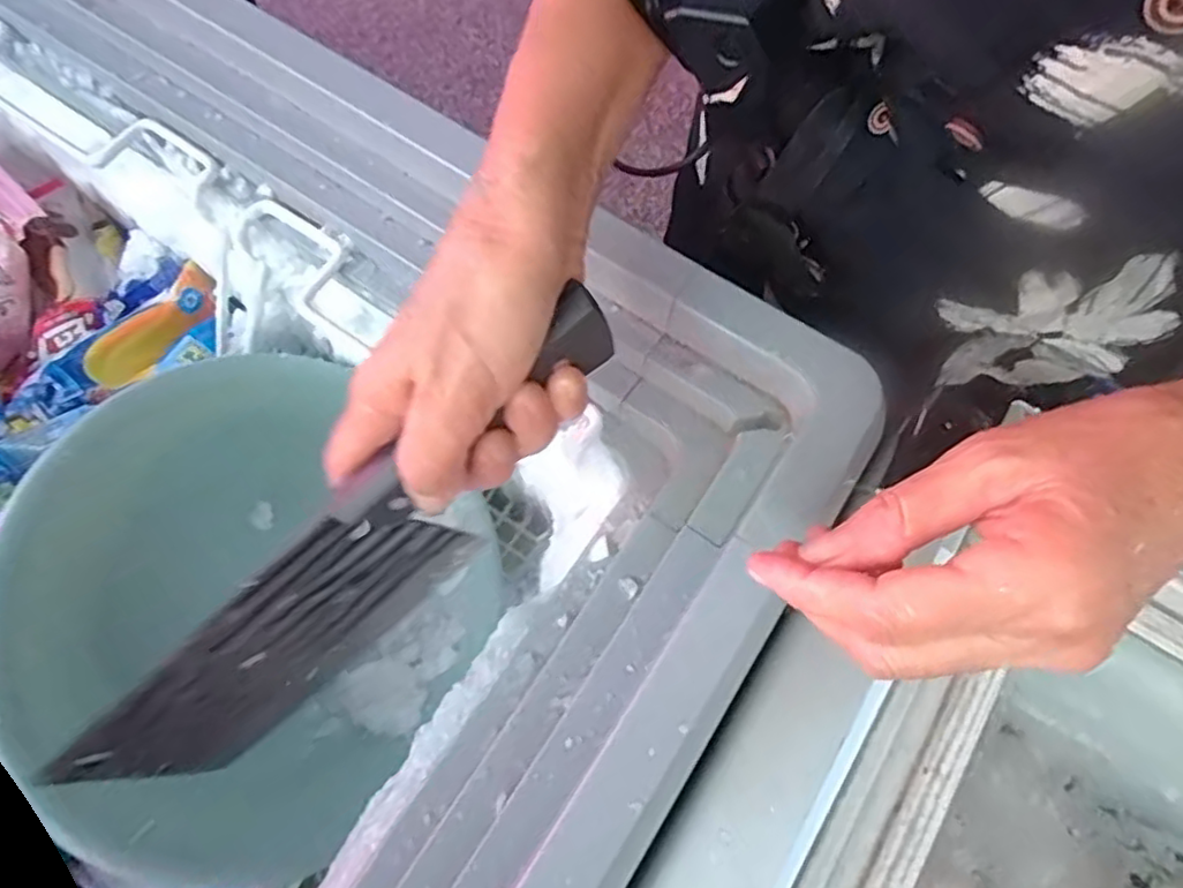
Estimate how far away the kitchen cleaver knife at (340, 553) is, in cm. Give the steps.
Edges: (69, 784), (588, 290)
True size parallel to the image plane ≈ 30.3 cm
Apparent size = sqrt((588 - 69)^2 + (784 - 290)^2) = 717 px
Focal length ≈ 700 px
Depth = focal length * true size / apparent size = 700 * 30.3 / 717 = 29.6 cm
